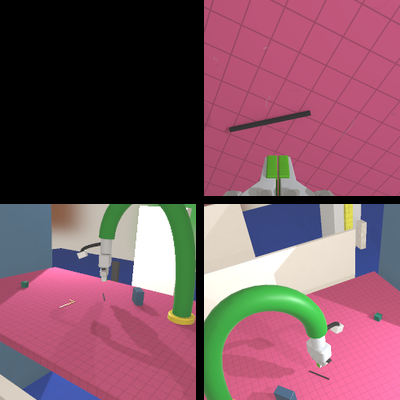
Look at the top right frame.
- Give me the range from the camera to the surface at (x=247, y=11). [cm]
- Close to 13.8 centimeters.
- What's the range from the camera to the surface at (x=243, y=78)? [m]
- The camera is 0.159 meters from the surface at (x=243, y=78).
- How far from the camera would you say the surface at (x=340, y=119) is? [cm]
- That's 18.6 centimeters.
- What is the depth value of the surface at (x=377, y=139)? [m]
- Estimated at 0.200 meters.
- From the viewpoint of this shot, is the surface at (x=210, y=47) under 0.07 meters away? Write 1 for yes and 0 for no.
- 0
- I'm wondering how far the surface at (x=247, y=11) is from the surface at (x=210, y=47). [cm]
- Roughly 4.2 centimeters in a straight line.
